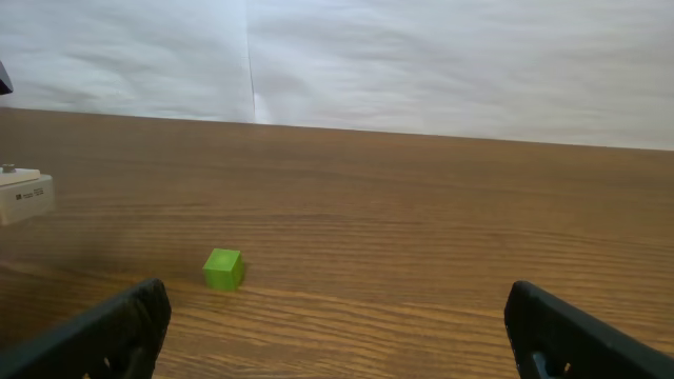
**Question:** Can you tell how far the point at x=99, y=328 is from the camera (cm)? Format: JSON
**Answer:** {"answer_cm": 7.3}

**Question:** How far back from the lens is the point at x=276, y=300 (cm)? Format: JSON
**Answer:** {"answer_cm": 30.8}

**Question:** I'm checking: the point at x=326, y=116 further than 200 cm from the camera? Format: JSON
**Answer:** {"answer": false}

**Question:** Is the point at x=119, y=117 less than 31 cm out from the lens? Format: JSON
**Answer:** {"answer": false}

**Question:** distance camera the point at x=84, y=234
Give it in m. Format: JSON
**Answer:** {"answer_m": 0.382}

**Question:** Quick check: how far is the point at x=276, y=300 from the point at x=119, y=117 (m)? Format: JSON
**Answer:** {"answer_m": 0.577}

